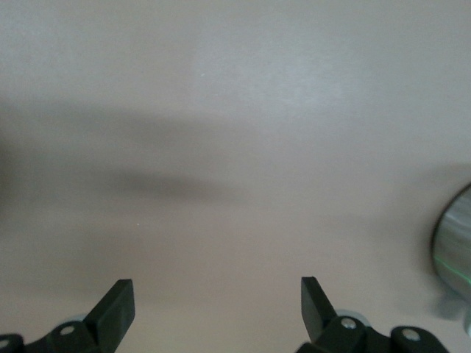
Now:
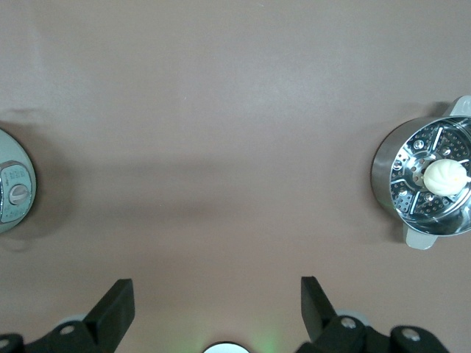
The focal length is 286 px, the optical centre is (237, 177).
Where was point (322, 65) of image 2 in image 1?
[413, 65]
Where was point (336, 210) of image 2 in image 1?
[377, 268]
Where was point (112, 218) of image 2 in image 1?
[60, 233]
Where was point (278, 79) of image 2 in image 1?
[345, 73]
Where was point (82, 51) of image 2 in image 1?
out of view
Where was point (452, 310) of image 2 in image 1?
out of view
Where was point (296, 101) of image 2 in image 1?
[363, 111]
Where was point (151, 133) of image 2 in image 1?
[138, 119]
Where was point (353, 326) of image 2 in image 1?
on the gripper
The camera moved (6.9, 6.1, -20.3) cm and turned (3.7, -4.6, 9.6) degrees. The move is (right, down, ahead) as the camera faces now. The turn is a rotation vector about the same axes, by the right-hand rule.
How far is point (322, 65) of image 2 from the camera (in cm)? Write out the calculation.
Match in image 1: (413, 65)
Lens distortion: small
Without the rotation = (413, 65) rotated by (-3.7, 4.6, -9.6) degrees = (420, 51)
Parallax in x = 420 - 322 = 98 px
Pixels from centre = 420 - 237 = 183 px
Depth = (focal length × move right - pixels from centre × move ahead) / parallax = (286 × 6.9 - 183 × (-20.3)) / 98 = (1973.4 - (-3714.9)) / 98 = 5688.3 / 98 = 58.0 cm
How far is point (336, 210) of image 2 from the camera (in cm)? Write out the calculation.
Match in image 1: (377, 268)
Lens distortion: small
Without the rotation = (377, 268) rotated by (-3.7, 4.6, -9.6) degrees = (426, 265)
Parallax in x = 426 - 336 = 90 px
Pixels from centre = 426 - 237 = 189 px
Depth = (focal length × move right - pixels from centre × move ahead) / parallax = (286 × 6.9 - 189 × (-20.3)) / 90 = (1973.4 - (-3836.7)) / 90 = 5810.1 / 90 = 64.6 cm
